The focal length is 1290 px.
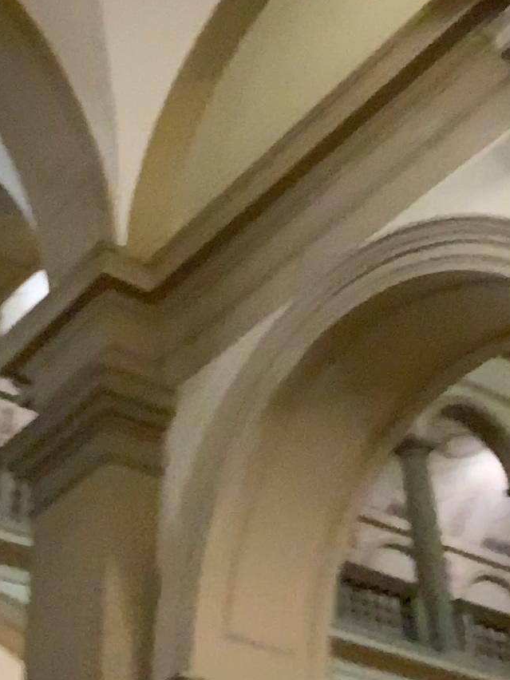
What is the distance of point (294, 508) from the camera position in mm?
4315

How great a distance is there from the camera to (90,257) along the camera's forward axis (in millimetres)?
4880

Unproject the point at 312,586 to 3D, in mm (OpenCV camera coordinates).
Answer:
(181, 796, 4323)

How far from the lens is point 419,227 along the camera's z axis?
3752mm

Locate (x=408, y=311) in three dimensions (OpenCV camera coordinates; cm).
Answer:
(46, -9, 399)

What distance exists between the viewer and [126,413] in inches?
181

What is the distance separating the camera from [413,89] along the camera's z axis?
3.99 meters

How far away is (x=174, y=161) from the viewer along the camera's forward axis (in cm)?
487

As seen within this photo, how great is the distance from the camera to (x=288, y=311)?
4.16 metres

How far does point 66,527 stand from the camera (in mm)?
4449

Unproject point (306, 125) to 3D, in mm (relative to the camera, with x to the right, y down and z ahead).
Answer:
(169, -699, 4180)

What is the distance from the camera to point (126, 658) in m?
4.11
